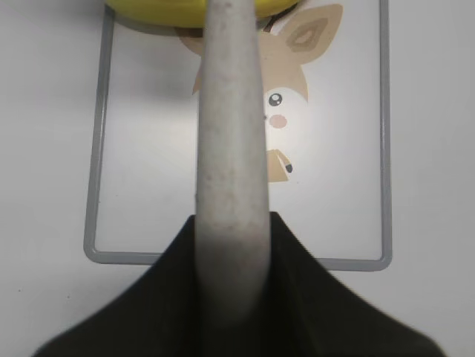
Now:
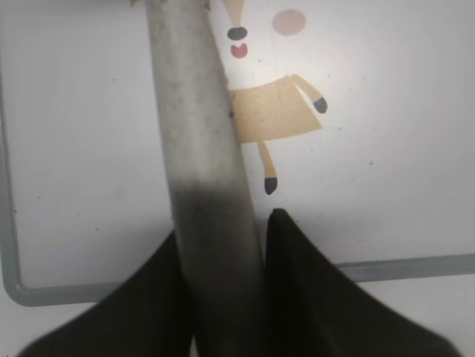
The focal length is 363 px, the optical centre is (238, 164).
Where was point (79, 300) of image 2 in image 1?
[133, 262]
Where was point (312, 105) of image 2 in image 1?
[285, 167]
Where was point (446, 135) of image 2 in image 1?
[350, 194]
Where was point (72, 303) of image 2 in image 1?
[128, 264]
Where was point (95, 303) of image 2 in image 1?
[140, 265]
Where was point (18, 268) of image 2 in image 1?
[95, 237]
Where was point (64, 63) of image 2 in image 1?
[148, 120]
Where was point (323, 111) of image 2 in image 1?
[290, 172]
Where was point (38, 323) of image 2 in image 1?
[98, 275]
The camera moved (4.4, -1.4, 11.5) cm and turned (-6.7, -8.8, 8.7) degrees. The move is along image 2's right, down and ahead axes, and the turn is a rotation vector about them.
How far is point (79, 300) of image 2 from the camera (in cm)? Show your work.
Match in image 1: (133, 262)
Lens distortion: small
Corrected for the turn = (133, 262) rotated by (6.7, 8.8, -8.7) degrees = (205, 225)
Shift in x = 205 − 79 = 126 px
Pixels from centre = 205 − 238 = -33 px
Depth = (focal length × move right − pixels from centre × move ahead) ÷ shift = (363 × 4.4 − (-33) × 11.5) ÷ 126 = (1597.2 − (-379.5)) ÷ 126 = 1976.7 ÷ 126 = 15.7 cm
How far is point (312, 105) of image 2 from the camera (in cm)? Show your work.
Match in image 1: (285, 167)
Lens distortion: small
Corrected for the turn = (285, 167) rotated by (6.7, 8.8, -8.7) degrees = (340, 112)
Shift in x = 340 − 312 = 28 px
Pixels from centre = 340 − 238 = 102 px
Depth = (focal length × move right − pixels from centre × move ahead) ÷ shift = (363 × 4.4 − 102 × 11.5) ÷ 28 = (1597.2 − 1173) ÷ 28 = 424.2 ÷ 28 = 15.2 cm
